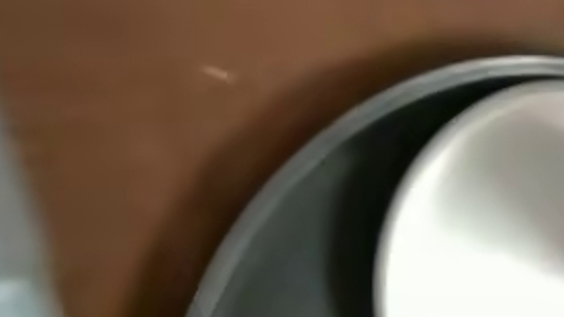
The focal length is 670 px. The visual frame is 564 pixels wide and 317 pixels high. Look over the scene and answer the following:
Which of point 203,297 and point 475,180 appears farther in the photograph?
point 475,180

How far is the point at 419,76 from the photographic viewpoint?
29.8 centimetres

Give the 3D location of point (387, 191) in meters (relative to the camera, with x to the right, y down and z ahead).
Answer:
(0.049, 0.015, 0.306)

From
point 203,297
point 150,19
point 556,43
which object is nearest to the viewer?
point 203,297

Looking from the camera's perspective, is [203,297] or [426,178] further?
[426,178]

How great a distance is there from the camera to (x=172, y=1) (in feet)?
0.984

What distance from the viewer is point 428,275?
30.3cm

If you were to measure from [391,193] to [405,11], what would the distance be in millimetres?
87

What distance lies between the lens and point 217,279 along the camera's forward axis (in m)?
0.276

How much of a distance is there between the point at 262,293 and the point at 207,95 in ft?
0.296

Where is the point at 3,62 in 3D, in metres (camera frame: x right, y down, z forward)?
(-0.113, -0.038, 0.283)

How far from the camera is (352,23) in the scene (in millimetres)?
315

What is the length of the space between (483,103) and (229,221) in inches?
5.03

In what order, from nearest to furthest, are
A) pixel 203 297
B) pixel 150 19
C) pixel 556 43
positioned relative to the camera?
pixel 203 297 < pixel 150 19 < pixel 556 43

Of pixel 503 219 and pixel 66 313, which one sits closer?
pixel 66 313

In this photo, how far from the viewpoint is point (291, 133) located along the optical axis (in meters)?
0.304

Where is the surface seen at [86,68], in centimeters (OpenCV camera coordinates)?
(-8.1, -3.7, 29.0)

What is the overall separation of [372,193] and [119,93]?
0.119 metres

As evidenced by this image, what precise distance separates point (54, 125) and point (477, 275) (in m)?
0.201

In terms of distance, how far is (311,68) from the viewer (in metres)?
0.309

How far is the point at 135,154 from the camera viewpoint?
0.289 meters

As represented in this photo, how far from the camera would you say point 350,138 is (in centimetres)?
29.5

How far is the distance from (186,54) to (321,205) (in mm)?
88
